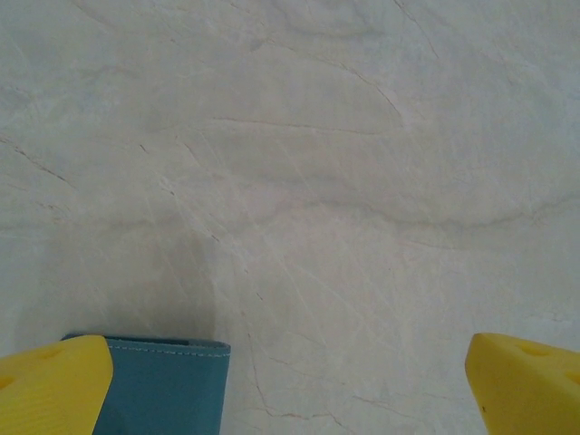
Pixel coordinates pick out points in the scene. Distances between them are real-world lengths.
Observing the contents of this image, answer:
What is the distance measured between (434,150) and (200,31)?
0.522 feet

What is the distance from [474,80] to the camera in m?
0.243

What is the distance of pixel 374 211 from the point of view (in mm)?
213

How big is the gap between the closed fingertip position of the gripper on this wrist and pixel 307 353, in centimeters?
10.9

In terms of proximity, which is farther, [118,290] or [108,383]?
[118,290]

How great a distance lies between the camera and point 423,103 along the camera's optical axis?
230mm

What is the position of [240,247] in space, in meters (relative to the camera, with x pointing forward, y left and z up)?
(0.190, 0.024, -0.016)

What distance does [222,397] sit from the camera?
163 millimetres

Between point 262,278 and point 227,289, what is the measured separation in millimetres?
20

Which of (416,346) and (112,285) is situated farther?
(416,346)

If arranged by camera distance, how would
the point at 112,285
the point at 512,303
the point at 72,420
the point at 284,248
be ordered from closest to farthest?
the point at 72,420, the point at 112,285, the point at 284,248, the point at 512,303

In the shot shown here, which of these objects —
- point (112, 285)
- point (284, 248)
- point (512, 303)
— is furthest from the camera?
point (512, 303)

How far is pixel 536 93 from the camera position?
0.845 feet

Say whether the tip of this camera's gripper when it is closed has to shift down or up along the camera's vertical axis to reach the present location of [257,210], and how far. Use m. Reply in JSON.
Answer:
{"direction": "up", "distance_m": 0.040}

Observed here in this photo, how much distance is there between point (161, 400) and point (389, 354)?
0.126 metres

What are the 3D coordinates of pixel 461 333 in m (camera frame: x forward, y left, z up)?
(0.220, -0.110, -0.072)

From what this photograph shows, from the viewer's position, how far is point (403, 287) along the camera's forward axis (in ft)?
0.699

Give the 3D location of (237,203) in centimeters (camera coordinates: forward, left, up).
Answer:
(19.2, 2.5, 0.8)

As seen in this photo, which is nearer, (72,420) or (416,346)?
(72,420)

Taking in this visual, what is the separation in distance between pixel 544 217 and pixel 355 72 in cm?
16.8

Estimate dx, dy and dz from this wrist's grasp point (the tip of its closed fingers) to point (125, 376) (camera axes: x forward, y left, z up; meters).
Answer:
(0.059, 0.069, -0.033)

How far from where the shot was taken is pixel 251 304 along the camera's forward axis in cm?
18.9

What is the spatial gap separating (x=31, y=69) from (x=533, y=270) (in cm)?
32.0

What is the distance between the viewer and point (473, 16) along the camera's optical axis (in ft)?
0.817

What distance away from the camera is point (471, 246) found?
9.02 inches

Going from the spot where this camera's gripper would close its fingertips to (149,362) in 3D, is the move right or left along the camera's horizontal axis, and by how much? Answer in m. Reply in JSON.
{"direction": "left", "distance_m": 0.060}

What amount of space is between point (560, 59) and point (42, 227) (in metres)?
0.361
